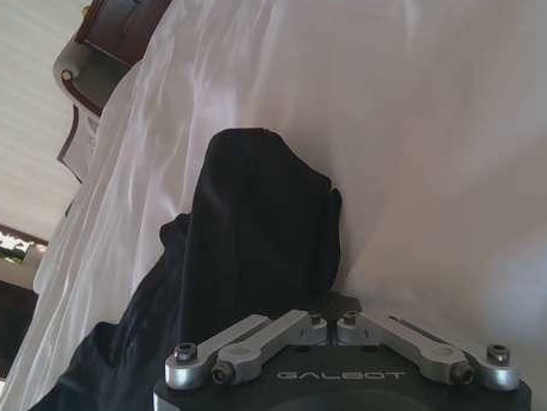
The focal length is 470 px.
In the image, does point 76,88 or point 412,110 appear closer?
point 412,110

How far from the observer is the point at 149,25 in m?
2.713

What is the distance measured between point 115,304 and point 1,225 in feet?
13.882

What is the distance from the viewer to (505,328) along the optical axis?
0.130 metres

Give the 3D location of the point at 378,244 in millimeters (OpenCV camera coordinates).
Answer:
(44, 16, 191)

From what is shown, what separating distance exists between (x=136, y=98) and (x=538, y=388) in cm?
99.0

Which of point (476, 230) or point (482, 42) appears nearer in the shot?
point (476, 230)

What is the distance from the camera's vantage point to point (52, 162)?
377.7 cm

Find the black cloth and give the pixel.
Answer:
(266, 223)

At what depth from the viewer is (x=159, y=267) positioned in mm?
396

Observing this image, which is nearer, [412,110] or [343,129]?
[412,110]

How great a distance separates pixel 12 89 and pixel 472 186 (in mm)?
3841

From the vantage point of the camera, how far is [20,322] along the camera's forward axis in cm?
450.8

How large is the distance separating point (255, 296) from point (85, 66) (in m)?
2.830

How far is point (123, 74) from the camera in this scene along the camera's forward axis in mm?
3048

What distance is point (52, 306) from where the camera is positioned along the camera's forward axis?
726 millimetres

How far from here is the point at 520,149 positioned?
14.9 centimetres

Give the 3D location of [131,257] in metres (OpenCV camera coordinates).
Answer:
(-0.149, 0.055, 0.500)
